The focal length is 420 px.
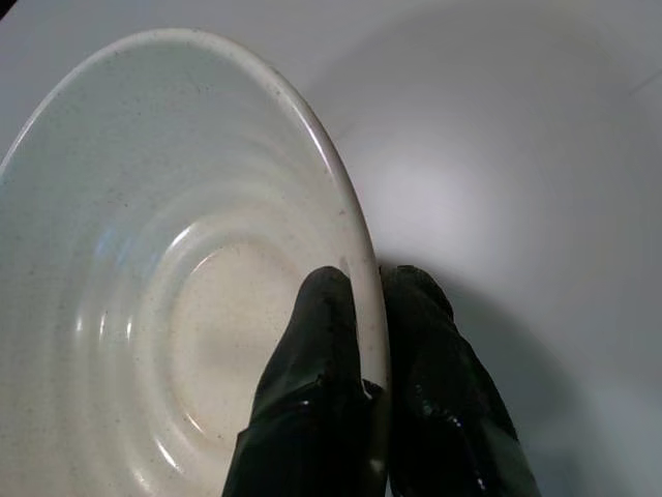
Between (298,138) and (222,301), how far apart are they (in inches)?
2.90

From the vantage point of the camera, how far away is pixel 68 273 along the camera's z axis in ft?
0.520

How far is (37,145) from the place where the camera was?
138 mm

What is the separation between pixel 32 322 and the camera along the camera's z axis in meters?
0.154

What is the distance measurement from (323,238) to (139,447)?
0.105 meters

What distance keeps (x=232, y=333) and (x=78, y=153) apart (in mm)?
82

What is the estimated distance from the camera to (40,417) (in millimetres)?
149

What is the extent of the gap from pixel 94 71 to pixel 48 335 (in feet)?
0.324

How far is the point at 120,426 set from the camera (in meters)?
0.149

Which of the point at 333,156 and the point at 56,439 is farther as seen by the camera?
the point at 56,439

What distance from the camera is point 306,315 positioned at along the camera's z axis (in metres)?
0.068

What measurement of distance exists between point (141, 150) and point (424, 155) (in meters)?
0.103

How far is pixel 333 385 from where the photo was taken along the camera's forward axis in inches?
2.29

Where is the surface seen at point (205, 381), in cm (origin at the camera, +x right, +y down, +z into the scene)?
(-4.1, 4.4, 13.5)

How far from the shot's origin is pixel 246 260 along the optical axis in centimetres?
13.1

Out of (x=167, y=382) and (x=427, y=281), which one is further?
(x=167, y=382)

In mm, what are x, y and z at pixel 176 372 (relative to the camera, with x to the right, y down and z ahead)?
(-53, 44, 145)

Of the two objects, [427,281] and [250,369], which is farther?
[250,369]

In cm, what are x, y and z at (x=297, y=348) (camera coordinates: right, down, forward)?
(-0.5, 1.6, 6.4)

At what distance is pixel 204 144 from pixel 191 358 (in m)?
0.071

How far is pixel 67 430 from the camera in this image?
149 mm
